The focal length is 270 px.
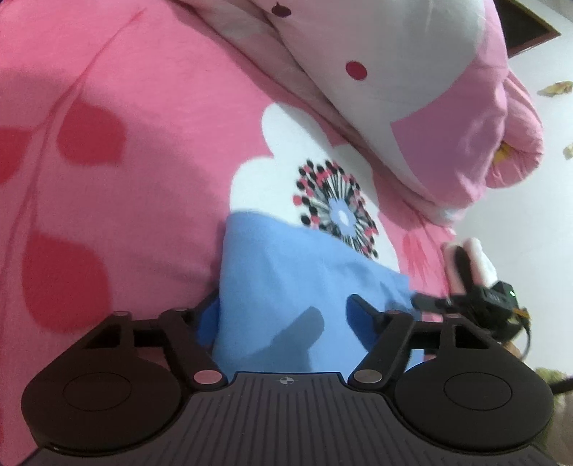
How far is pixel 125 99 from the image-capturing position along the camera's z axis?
12.7cm

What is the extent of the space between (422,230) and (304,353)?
42.2cm

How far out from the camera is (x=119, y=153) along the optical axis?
0.387 ft

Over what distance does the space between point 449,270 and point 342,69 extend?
1.477 feet

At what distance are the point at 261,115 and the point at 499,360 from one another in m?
0.23

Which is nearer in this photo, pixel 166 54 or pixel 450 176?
pixel 166 54

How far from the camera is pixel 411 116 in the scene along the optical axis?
0.23m

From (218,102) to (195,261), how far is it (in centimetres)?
12.4

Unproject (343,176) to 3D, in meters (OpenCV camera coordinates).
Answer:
(0.062, -0.061, 0.284)

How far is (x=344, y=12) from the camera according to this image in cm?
15.8

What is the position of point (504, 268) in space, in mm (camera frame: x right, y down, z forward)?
(1072, 168, 992)

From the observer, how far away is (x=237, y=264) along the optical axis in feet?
0.45

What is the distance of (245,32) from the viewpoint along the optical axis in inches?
8.38

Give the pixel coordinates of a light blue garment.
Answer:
(287, 272)

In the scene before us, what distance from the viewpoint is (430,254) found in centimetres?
46.1

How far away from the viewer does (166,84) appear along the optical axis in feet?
0.50

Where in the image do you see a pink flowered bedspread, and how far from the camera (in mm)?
(142, 106), 135 mm

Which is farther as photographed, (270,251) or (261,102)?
(261,102)

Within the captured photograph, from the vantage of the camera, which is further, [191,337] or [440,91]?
[440,91]
